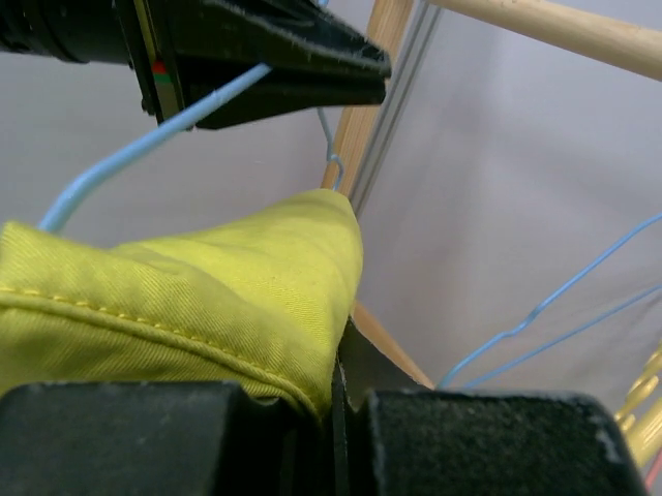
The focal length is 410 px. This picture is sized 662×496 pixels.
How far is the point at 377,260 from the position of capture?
0.828 metres

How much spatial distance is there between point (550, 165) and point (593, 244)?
119 millimetres

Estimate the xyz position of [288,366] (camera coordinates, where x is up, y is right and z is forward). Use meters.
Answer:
(-0.021, -0.008, 0.074)

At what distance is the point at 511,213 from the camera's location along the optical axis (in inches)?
23.72

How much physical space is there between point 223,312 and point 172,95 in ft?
0.402

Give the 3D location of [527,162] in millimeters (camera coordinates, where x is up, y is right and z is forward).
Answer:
(127, 281, 577)

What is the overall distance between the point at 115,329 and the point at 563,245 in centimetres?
60.3

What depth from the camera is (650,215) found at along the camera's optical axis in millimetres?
474

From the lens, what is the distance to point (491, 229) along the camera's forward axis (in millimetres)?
628

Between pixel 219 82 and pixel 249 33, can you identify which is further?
pixel 219 82

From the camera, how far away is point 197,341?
0.217 feet

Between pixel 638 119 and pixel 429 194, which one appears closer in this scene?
pixel 638 119

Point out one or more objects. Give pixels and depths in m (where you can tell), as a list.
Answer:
- hanger (156,135)
- hemmed trousers (208,290): 0.071 m

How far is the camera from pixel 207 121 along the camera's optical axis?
168 mm

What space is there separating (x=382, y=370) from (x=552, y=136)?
577 millimetres

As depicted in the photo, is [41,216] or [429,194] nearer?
[41,216]

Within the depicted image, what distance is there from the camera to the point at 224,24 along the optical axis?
0.136 m

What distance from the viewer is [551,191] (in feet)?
1.821
